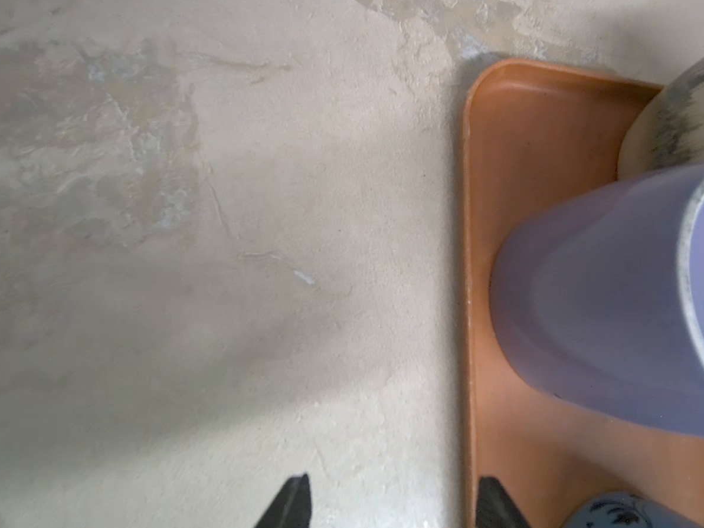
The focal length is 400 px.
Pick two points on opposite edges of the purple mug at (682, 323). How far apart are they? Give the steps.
True span ~ 7.4 cm
Opposite edges: (680, 432), (685, 166)
Apparent span = sqrt((685 - 680)**2 + (432 - 166)**2) = 266 px
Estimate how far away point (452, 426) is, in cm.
16.9
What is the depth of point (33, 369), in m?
0.138
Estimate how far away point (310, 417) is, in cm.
15.6
